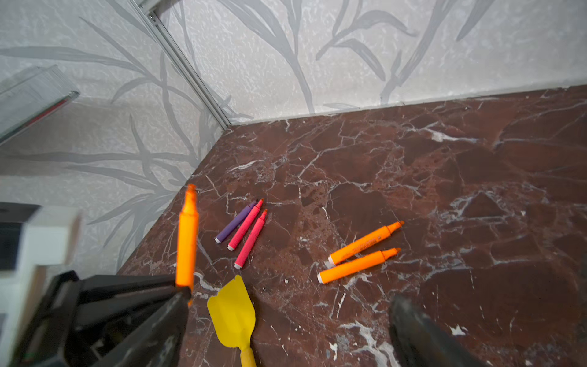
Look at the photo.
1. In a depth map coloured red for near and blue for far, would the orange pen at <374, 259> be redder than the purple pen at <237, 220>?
yes
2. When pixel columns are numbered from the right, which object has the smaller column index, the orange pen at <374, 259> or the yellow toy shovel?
the orange pen
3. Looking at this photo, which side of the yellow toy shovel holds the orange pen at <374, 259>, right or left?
right
